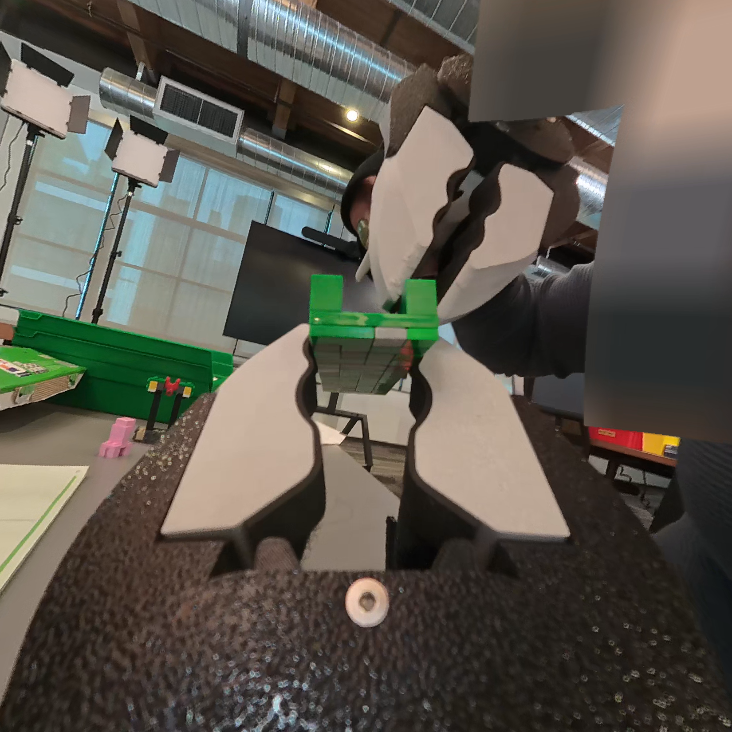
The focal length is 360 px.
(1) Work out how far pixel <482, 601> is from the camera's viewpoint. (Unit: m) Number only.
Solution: 0.05
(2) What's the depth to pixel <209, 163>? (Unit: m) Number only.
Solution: 3.92
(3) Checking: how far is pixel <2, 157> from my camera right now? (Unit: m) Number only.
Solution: 3.23
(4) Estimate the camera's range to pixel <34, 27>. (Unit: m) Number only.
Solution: 3.04
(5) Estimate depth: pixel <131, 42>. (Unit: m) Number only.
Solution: 2.91
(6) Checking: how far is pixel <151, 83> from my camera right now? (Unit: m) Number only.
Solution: 3.32
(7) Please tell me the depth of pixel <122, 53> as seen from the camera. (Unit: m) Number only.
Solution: 3.26
